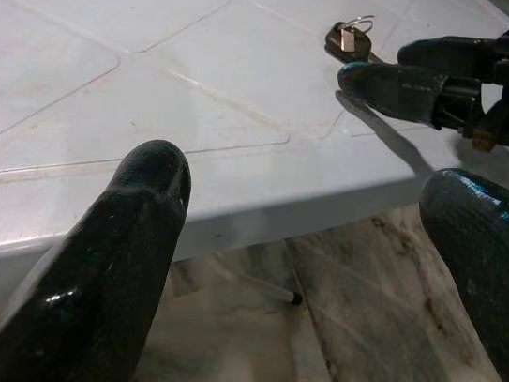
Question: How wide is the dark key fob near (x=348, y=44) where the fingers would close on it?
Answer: 33mm

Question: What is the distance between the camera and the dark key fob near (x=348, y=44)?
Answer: 259mm

